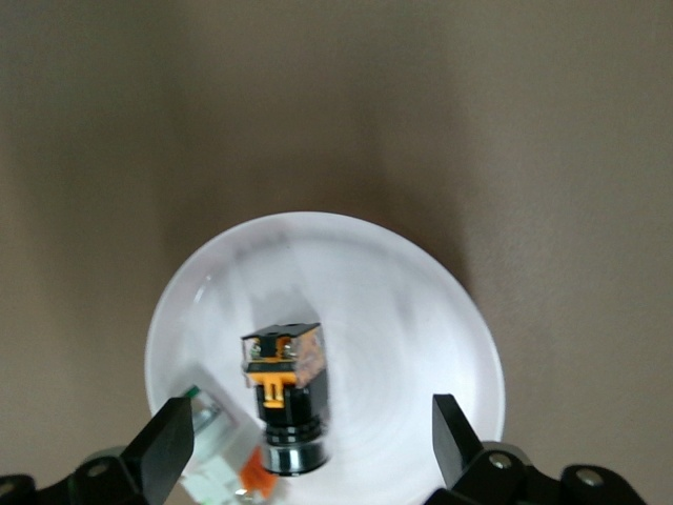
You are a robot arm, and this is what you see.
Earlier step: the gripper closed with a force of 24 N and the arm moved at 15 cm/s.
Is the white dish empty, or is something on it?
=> Something is on it
How far away from the viewer does pixel (328, 293) sit? Answer in a sentence.
=> From where the picture was taken, pixel (328, 293) is about 213 mm away.
What's the range from the camera to pixel (423, 215)? Tell me briefly.
=> Pixel (423, 215) sits 201 mm from the camera.
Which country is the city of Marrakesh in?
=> Morocco
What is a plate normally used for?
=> Serving food
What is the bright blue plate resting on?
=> The plate is white, not blue; it's on a brownish-beige surface
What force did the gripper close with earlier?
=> 24 N
